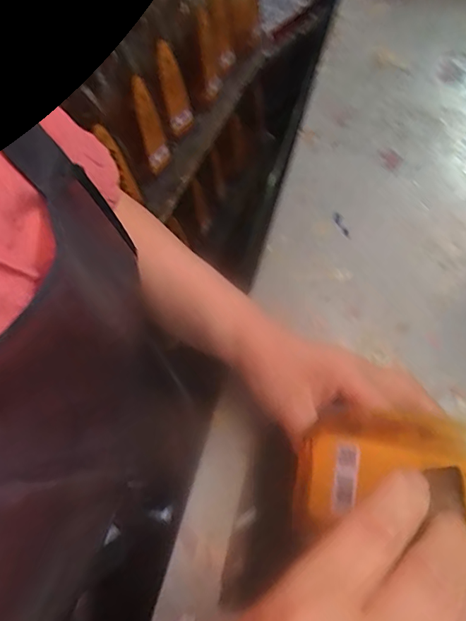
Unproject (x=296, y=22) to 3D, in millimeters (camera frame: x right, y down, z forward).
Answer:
(178, -813, 1371)

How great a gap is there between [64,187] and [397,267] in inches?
13.57

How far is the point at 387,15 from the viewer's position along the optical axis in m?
0.838

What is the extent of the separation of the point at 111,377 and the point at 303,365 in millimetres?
128

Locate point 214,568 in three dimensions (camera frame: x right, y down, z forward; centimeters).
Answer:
(-1.3, 18.0, 33.9)

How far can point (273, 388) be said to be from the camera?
1.095 feet

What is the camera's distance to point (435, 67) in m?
0.726

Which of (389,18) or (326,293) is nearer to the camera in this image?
(326,293)

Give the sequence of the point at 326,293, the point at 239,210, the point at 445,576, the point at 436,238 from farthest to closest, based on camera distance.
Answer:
the point at 239,210
the point at 436,238
the point at 326,293
the point at 445,576

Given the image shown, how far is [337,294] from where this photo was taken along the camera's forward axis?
0.480 m

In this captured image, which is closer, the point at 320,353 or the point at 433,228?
the point at 320,353

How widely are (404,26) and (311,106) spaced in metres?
0.308

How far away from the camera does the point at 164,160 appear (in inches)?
27.08

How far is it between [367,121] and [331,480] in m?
0.547

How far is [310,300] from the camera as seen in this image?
474mm

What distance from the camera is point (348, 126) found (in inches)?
25.59

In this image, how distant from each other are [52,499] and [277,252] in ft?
1.130

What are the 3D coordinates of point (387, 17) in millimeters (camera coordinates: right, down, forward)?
(266, -502, 833)

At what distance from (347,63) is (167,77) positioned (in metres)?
0.276

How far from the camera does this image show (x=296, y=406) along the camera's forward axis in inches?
12.84

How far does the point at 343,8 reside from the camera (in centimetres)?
83.9

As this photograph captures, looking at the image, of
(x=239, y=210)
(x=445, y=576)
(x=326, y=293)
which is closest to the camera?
(x=445, y=576)

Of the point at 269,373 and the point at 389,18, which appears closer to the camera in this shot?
the point at 269,373
